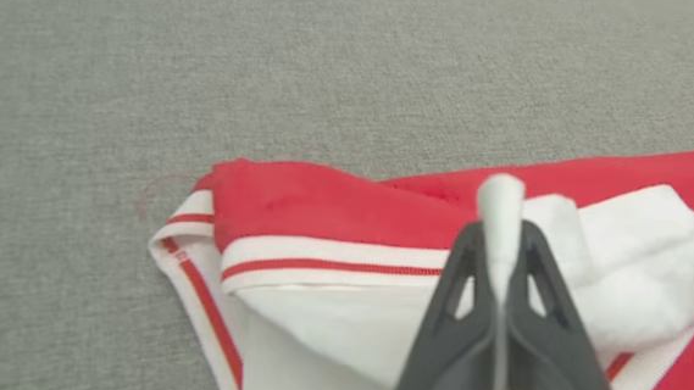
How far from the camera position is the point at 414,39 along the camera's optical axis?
0.31 m

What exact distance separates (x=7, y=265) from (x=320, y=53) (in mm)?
152

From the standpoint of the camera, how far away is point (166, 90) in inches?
10.66

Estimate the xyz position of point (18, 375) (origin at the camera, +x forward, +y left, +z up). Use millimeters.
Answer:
(186, 85, -49)

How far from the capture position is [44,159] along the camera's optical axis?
241 mm

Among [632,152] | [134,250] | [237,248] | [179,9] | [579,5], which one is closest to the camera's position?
[237,248]

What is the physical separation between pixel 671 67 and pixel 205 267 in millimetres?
275

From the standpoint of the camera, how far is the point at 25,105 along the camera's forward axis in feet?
0.85

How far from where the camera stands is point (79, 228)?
0.723ft

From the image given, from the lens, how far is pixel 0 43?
28.8 cm

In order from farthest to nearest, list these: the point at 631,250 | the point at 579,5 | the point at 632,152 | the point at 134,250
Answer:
the point at 579,5 → the point at 632,152 → the point at 134,250 → the point at 631,250

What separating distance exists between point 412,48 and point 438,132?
6.6cm

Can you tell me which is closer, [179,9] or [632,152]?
[632,152]

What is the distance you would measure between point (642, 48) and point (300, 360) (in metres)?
0.28

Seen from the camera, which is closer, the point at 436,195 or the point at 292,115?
the point at 436,195

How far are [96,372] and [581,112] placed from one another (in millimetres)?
221

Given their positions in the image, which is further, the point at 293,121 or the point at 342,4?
the point at 342,4

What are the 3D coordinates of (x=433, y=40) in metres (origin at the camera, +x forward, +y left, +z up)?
(0.312, -0.045, 0.081)

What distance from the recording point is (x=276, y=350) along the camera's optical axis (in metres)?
0.18

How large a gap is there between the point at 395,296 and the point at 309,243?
3.1 cm

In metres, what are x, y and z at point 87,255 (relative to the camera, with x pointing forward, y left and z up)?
(0.213, 0.078, -0.019)

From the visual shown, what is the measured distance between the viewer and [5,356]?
0.19m

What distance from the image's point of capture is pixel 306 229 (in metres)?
0.19
